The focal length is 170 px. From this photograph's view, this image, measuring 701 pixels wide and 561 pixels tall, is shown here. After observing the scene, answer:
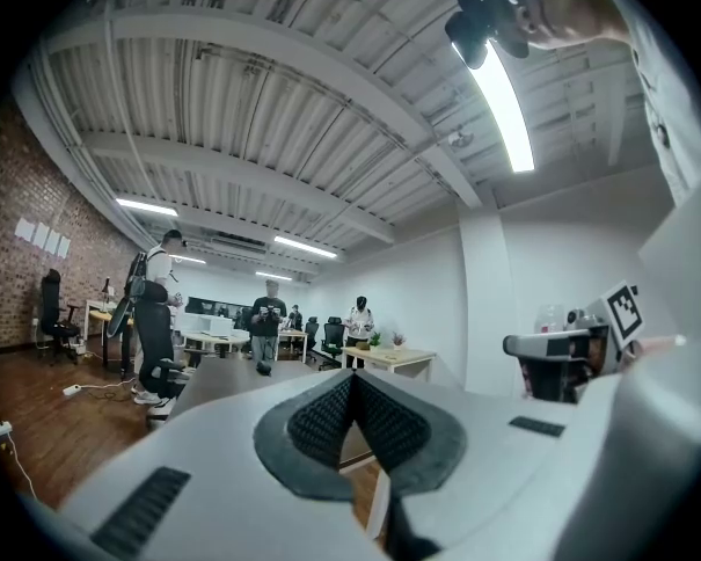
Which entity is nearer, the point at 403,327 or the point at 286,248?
the point at 403,327

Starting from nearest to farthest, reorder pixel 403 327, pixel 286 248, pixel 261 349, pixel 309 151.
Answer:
pixel 309 151, pixel 261 349, pixel 403 327, pixel 286 248

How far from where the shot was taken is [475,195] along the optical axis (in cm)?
171.5

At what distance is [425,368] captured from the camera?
233.6 centimetres

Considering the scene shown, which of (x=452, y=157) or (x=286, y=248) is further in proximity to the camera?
(x=286, y=248)

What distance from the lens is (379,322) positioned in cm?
334.0

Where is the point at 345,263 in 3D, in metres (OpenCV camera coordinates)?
(-0.124, -0.453, 4.659)

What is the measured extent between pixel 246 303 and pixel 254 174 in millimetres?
4995

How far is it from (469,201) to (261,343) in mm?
3277

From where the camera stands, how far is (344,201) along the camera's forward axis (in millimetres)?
2650

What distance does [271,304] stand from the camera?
2242mm

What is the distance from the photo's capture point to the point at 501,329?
1506mm

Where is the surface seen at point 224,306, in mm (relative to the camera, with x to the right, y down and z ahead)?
(-4414, 909, 5303)

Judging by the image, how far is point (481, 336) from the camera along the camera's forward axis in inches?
65.47

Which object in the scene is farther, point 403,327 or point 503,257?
point 403,327

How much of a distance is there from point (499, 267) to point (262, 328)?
9.937ft

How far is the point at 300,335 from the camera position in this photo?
406.5 cm

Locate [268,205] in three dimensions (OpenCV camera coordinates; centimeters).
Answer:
(-149.1, -135.8, 285.6)

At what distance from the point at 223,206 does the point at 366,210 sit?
108.27 inches

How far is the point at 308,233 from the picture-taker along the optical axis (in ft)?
12.485

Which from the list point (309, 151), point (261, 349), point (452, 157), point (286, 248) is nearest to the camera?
point (452, 157)

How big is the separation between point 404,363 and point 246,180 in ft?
9.685

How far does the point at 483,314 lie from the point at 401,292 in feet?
4.834
